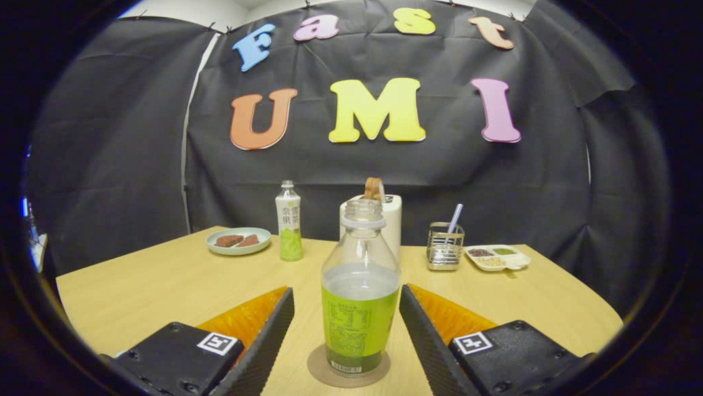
<question>Checking: how far is the bottle at (360,293) from the white container at (377,222) in mm? Reply in plain English.</question>
<answer>The distance of the bottle at (360,293) from the white container at (377,222) is about 58 mm.</answer>
<question>Distance of the divided tray at (498,258) from the lens in mm? Reply in plain English.</question>
<answer>By my estimate, the divided tray at (498,258) is 448 mm from the camera.</answer>
<question>In this picture, how far from the camera is the bottle at (360,293) in mm? Reply in plain English.</question>
<answer>The camera sees the bottle at (360,293) at a depth of 130 mm.</answer>
<question>Is the spot at (311,220) at a shallower depth than the white container at (377,222)? Yes or no?</question>
<answer>No.</answer>
<question>I want the one farther from the camera, the spot at (185,103) or the plate at (239,241). Reply in plain English.</question>
<answer>Between the spot at (185,103) and the plate at (239,241), the object deeper in the scene is the spot at (185,103).</answer>
